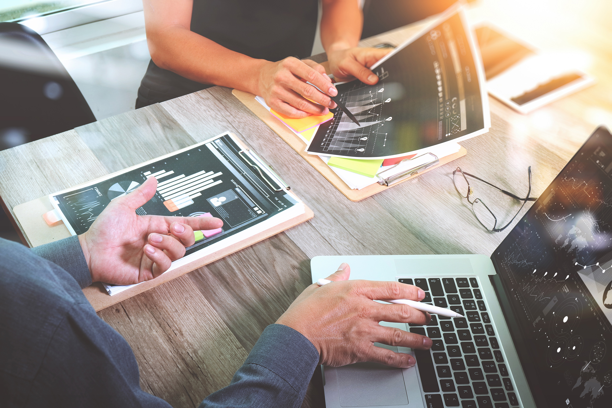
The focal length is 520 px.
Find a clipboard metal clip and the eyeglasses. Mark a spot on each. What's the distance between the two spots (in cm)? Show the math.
Clipboard metal clip: at (405, 173), depth ~ 65.8 cm
Eyeglasses: at (481, 205), depth ~ 63.3 cm
Offset across the image ~ 9.6 cm
Depth offset = 65.8 - 63.3 = 2.5 cm
Total distance = sqrt(offset across the image**2 + depth offset**2) = sqrt(9.6**2 + 2.5**2) = 9.9 cm
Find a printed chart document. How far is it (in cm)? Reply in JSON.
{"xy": [192, 195], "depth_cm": 59.8}
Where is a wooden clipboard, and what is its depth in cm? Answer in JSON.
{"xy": [98, 291], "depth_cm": 52.1}
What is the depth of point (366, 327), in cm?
48.6
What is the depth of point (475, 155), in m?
0.703
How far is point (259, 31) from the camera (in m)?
0.940
